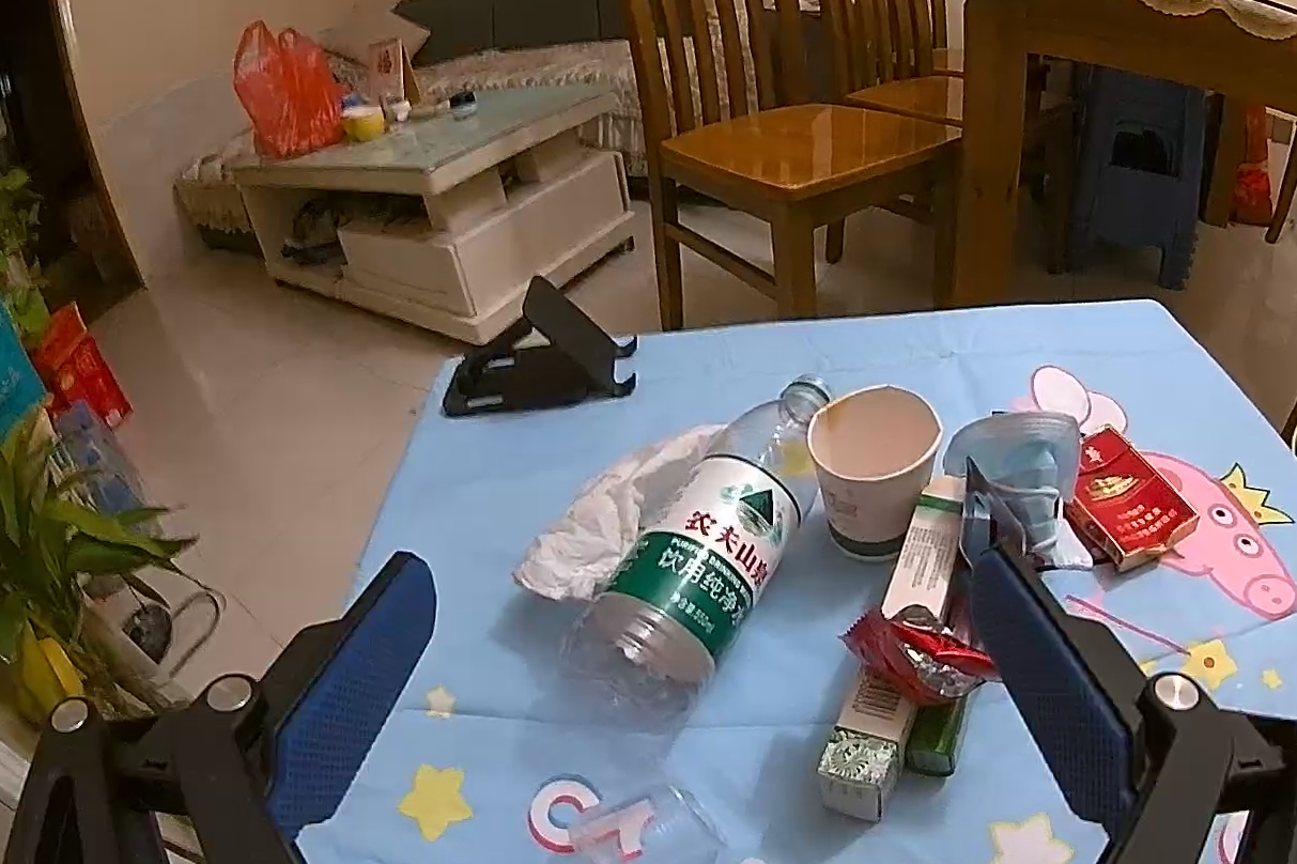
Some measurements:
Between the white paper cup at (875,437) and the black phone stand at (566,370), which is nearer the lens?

white paper cup

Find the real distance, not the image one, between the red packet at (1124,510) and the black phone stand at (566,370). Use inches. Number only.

15.2

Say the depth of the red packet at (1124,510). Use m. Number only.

0.302

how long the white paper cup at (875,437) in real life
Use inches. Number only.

3.5

